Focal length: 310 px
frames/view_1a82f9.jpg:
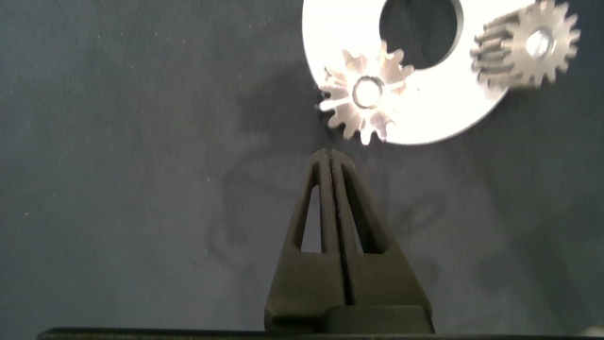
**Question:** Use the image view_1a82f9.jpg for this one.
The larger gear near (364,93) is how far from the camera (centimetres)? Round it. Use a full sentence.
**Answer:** The image puts the larger gear near (364,93) at a depth of 16cm.

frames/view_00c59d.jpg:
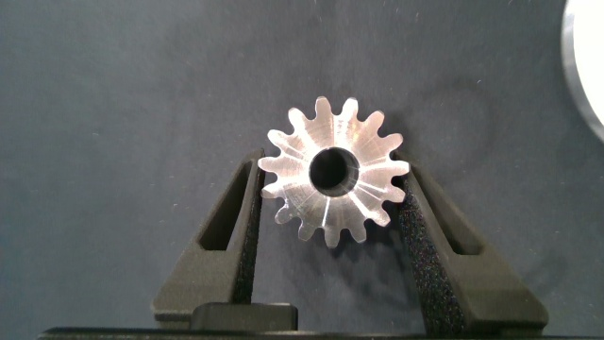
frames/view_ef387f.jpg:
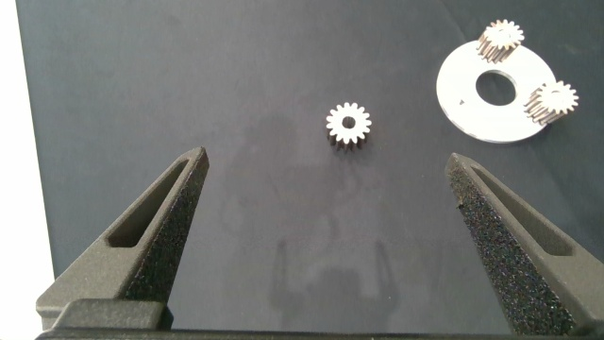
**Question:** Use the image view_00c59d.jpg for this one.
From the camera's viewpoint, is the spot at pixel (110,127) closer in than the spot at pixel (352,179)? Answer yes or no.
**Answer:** No.

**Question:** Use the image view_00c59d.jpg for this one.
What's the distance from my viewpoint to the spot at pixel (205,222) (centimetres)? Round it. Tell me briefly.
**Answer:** The camera depth at the spot at pixel (205,222) is 8cm.

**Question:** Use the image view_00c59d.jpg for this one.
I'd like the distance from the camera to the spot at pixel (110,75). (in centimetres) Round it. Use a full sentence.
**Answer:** From the lens, the spot at pixel (110,75) is about 15cm away.

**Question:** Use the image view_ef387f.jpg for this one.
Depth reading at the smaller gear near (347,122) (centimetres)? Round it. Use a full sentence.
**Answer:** The distance from the camera to the smaller gear near (347,122) is 37cm.

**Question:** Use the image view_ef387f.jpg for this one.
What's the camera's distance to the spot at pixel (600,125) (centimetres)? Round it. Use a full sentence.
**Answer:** The estimated depth of the spot at pixel (600,125) from the camera is 36cm.

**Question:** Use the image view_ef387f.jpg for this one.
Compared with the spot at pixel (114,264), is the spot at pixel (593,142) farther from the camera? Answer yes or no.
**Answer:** Yes.

